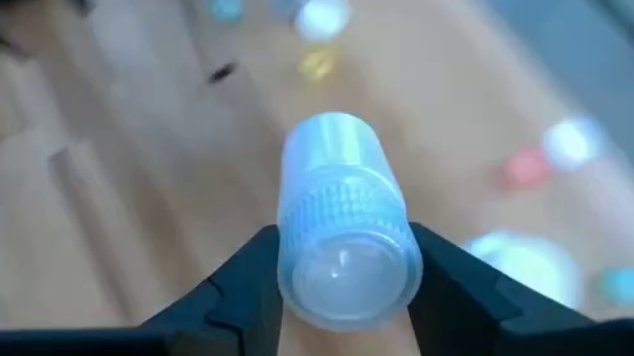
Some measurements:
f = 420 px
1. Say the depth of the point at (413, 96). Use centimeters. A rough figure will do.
Close to 31 centimeters.
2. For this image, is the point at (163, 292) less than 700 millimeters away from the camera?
yes
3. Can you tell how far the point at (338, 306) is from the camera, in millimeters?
About 89 millimeters.
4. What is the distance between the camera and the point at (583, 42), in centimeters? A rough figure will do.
154 centimeters from the camera.
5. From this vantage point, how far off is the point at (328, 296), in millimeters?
Looks like 88 millimeters.
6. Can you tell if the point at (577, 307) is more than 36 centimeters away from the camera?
no
